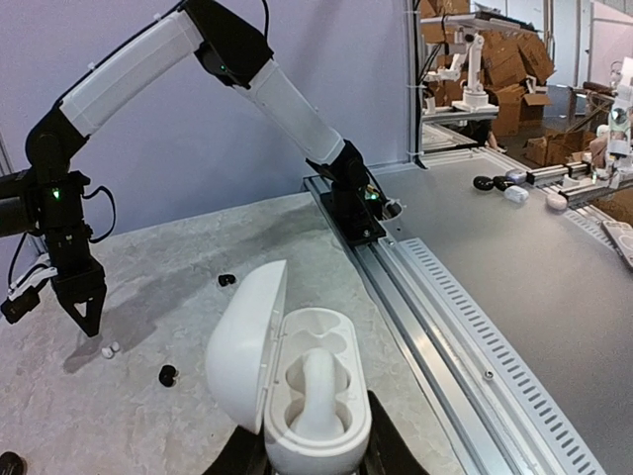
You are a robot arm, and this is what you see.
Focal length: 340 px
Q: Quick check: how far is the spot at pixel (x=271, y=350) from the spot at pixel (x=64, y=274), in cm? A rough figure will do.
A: 38 cm
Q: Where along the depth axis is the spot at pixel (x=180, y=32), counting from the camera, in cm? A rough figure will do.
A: 32 cm
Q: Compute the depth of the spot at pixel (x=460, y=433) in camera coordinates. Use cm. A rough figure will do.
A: 27 cm
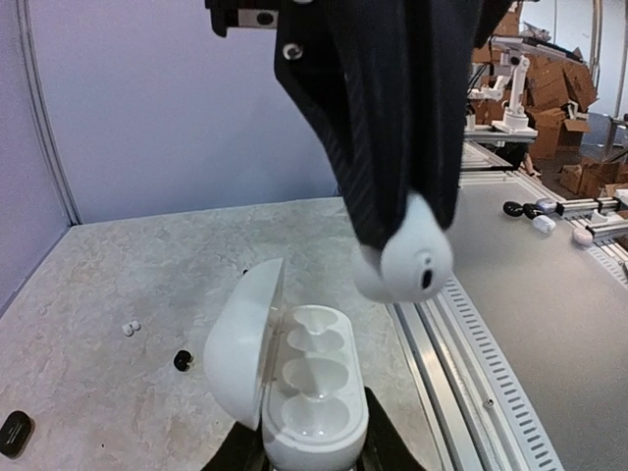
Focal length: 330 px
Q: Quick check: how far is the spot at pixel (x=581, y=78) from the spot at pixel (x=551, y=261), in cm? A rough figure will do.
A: 446 cm
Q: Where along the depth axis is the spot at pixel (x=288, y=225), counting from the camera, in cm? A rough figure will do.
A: 66 cm
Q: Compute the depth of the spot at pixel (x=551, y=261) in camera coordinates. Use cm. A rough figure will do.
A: 50 cm
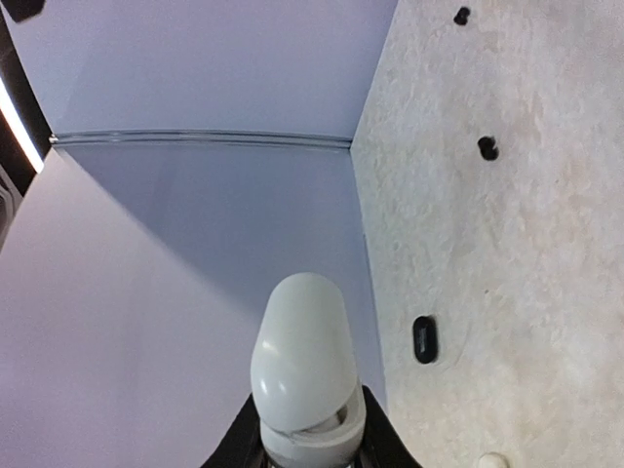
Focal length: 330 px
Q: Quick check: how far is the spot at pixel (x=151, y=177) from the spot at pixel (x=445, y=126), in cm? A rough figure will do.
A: 72 cm
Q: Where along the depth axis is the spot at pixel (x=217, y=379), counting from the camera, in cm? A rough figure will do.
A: 57 cm
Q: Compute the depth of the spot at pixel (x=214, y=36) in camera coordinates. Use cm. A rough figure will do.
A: 64 cm
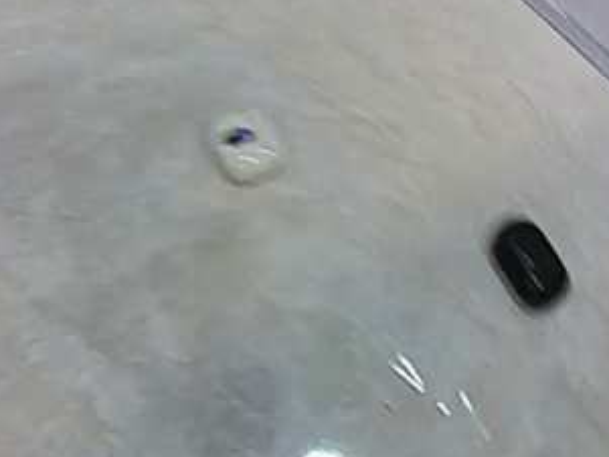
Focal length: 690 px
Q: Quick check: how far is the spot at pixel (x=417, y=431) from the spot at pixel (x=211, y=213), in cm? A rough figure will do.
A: 20 cm
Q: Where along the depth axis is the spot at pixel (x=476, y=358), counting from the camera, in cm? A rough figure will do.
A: 43 cm
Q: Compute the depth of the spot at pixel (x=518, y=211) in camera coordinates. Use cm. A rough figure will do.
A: 48 cm
